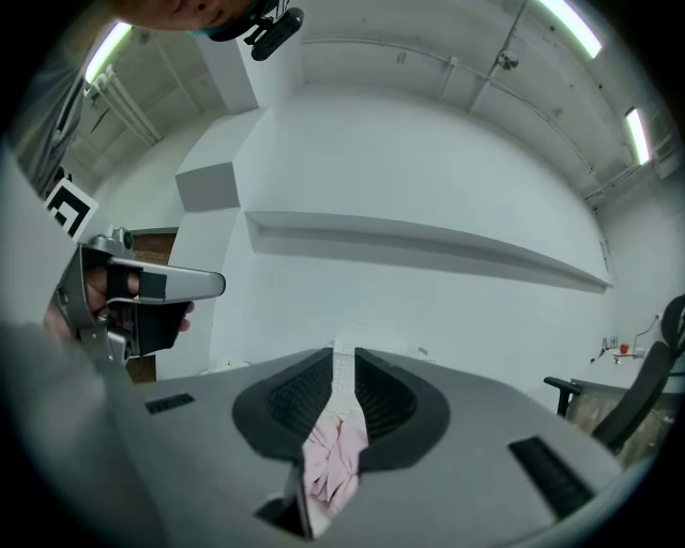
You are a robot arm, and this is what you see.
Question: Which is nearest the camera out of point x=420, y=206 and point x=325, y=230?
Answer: point x=420, y=206

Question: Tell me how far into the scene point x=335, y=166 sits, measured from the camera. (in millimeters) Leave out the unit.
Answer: 701

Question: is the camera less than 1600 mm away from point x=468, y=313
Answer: Yes.

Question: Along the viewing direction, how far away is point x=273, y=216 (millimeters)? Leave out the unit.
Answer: 692

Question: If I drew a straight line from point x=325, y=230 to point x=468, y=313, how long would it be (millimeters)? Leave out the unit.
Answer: 856

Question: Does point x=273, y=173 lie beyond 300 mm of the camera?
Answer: Yes.

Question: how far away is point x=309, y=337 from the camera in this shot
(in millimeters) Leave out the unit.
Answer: 685

